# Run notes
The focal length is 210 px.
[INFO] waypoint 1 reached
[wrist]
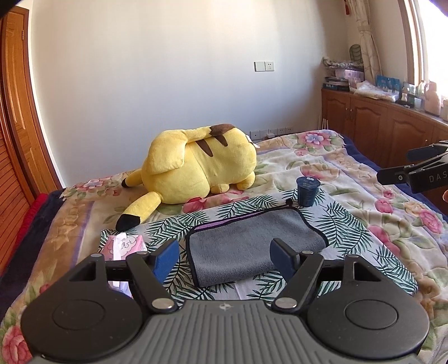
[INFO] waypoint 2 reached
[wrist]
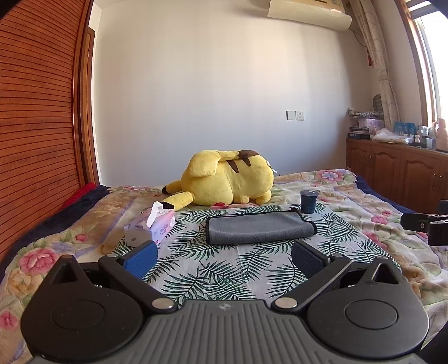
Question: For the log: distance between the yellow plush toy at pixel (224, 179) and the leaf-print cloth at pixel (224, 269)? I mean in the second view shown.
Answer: 45.9 cm.

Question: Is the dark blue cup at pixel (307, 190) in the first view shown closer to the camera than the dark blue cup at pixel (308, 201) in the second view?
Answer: Yes.

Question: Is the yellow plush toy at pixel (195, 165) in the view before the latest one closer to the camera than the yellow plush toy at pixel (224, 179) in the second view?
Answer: Yes.

